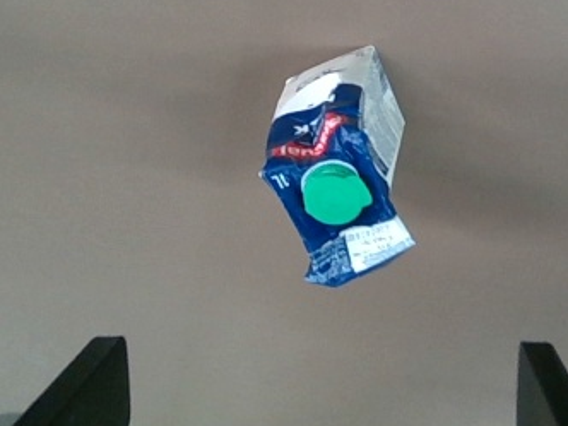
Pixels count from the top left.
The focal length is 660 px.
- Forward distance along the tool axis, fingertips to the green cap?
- About 17.5 centimetres, forward only.
